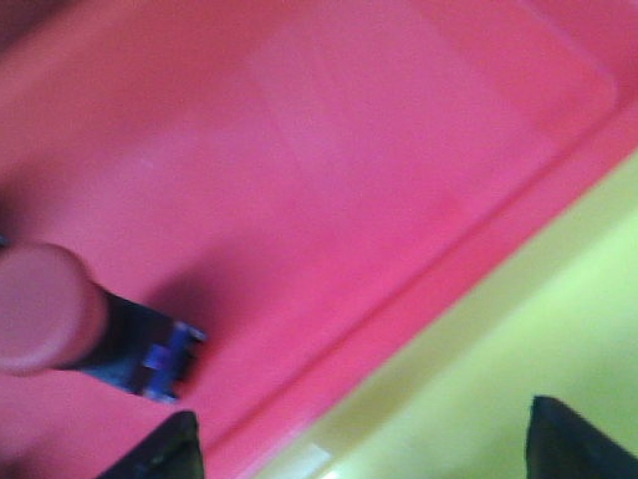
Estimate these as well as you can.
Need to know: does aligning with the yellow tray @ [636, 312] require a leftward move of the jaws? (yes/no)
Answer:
No
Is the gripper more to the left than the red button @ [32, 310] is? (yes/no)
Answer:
No
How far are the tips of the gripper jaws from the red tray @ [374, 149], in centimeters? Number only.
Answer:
16.6
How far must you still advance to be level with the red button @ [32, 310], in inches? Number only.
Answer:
2.4
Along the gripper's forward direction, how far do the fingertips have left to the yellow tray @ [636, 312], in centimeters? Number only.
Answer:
10.9
